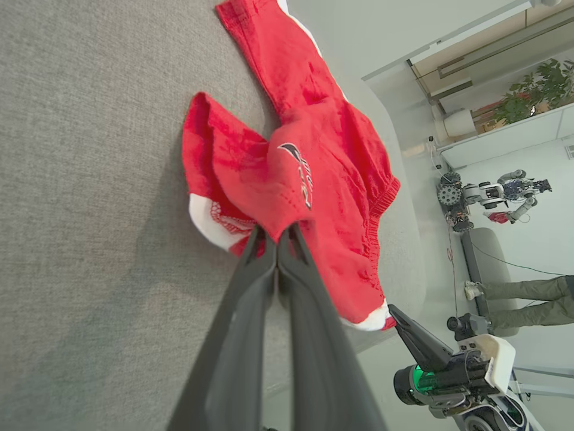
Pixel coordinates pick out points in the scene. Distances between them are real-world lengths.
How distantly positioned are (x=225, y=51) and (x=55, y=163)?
15.1 cm

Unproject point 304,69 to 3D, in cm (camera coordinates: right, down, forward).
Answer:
(1.6, -13.6, 26.9)

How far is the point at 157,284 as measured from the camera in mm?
152

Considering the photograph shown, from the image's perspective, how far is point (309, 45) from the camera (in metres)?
0.293

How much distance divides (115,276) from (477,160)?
3.761m

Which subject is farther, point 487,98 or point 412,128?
point 487,98

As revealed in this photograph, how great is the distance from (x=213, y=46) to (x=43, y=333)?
201 mm

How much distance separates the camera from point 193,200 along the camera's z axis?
161mm

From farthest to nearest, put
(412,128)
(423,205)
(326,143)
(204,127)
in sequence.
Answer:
(412,128), (423,205), (326,143), (204,127)

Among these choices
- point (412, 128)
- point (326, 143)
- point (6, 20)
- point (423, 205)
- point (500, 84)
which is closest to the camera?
point (6, 20)

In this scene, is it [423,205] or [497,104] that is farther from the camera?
[497,104]

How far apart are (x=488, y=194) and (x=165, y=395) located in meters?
3.033

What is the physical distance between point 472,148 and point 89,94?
3.552 metres

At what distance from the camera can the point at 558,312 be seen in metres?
2.211

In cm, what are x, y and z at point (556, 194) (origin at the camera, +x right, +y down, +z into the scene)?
(247.2, -19.5, 274.4)

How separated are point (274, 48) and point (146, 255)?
206 millimetres

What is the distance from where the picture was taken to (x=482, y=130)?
3.500 metres

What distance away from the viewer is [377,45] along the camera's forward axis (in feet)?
2.700

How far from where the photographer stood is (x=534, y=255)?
268.9cm

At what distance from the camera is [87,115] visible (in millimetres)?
129

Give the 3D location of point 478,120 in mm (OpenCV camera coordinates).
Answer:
(2282, -1133, 3545)

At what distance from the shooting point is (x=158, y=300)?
0.502 ft
